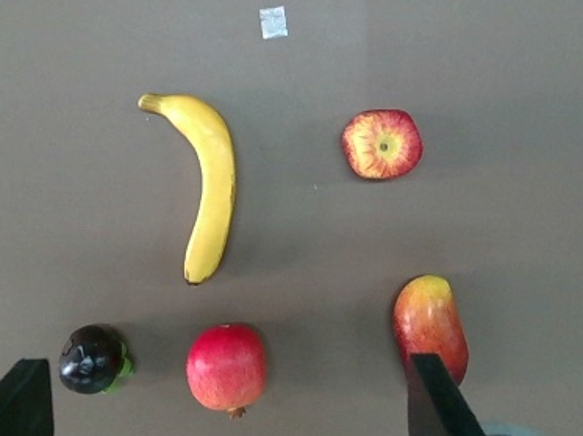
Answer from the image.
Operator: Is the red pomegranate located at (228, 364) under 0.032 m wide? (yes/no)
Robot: no
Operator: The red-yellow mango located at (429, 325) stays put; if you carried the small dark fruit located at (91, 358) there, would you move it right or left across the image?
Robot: right
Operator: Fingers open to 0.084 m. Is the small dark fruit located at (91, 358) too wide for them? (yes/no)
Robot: no
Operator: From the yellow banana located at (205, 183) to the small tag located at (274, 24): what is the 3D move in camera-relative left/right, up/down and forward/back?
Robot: right by 0.066 m, up by 0.156 m, forward by 0.020 m
